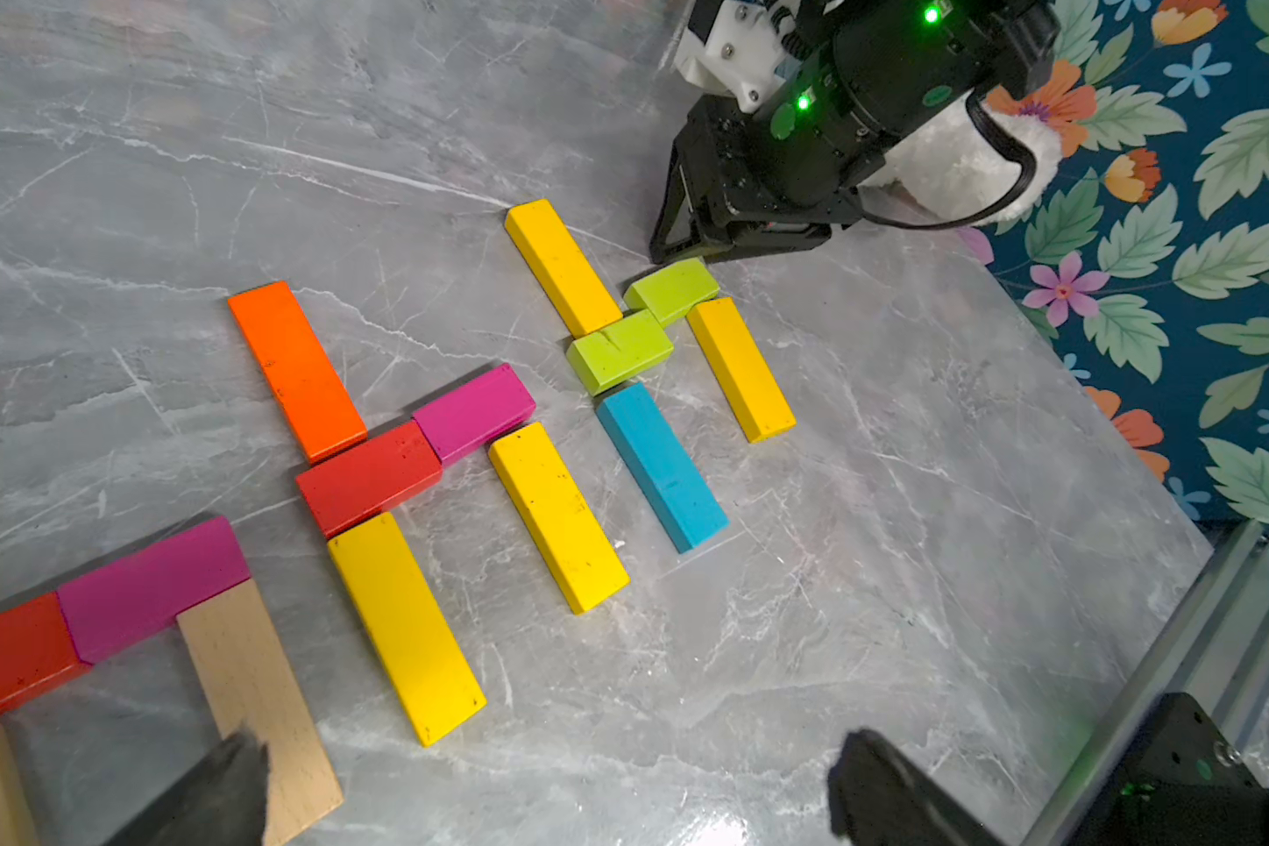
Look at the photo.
How long is the yellow block at pixel (x=566, y=530) physically? -> Around 9.0 centimeters
Before the grasp: does the pink block at pixel (x=128, y=600) fit within a 2 centimeters grip aperture? -> No
For my lab report, what is the width of the yellow block at pixel (x=566, y=530)? -> Around 3.2 centimeters
